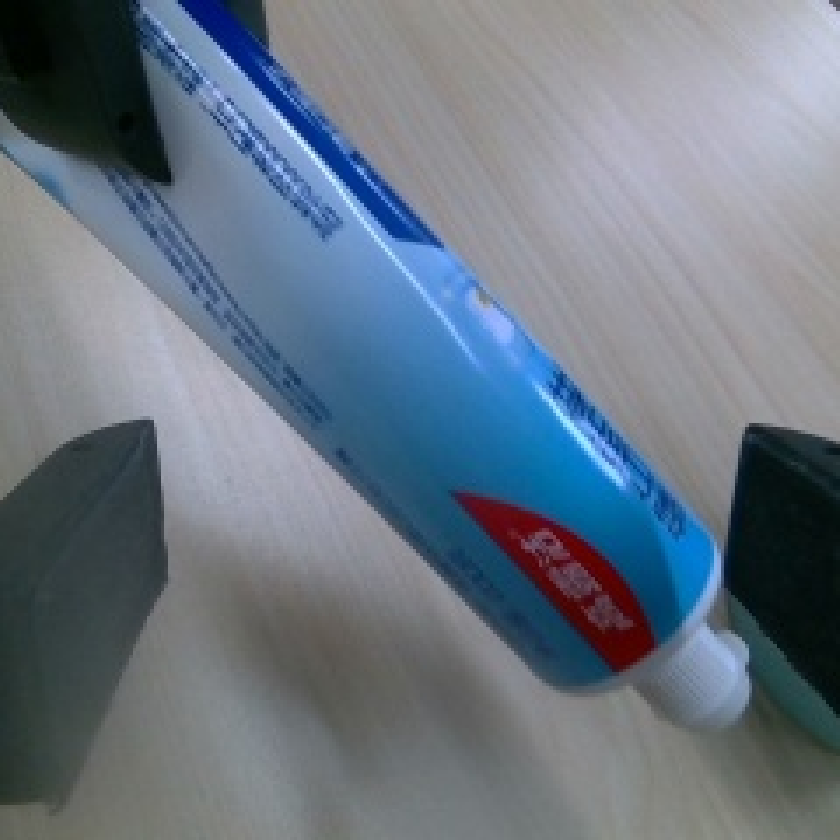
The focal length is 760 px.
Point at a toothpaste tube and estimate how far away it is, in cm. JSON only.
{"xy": [278, 243], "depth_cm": 10.3}
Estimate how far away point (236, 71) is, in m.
0.097
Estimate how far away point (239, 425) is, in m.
0.200
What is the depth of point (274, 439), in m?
0.201
